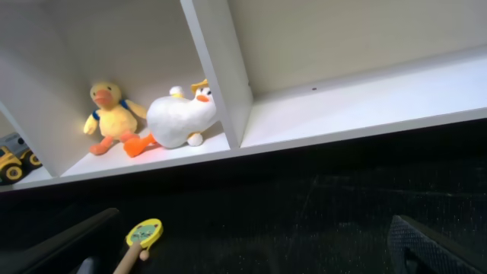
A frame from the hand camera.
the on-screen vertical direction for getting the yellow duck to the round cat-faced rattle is down
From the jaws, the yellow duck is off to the left as seen in the photo.
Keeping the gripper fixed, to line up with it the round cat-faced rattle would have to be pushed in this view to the right.
